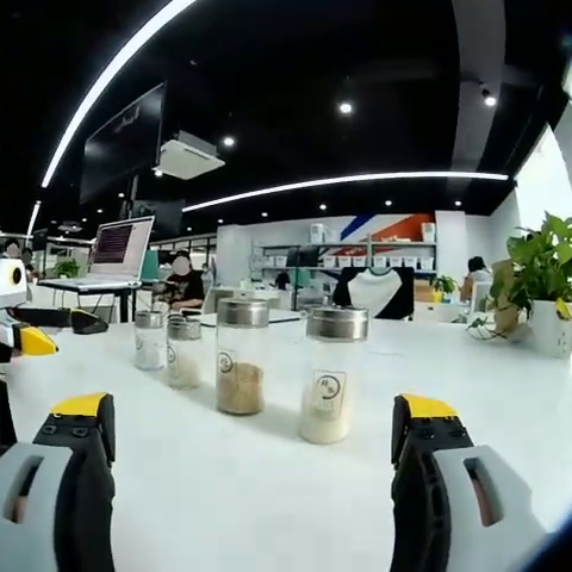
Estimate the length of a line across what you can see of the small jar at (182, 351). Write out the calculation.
Physical size ≈ 4.2 cm
Edge pixels: (167, 351), (201, 352)
Size in the image = √((201 - 167)² + (352 - 351)²) = 34 px
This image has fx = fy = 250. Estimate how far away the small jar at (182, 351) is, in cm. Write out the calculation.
Depth = focal length · physical size / size in the image = 250 · 4.2 / 34 = 30.9 cm
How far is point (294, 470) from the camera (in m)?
0.150
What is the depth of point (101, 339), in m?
0.478
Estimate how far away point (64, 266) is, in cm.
249.7
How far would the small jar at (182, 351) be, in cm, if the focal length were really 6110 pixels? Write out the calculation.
Depth = focal length · physical size / size in the image = 6110 · 4.2 / 34 = 754.8 cm
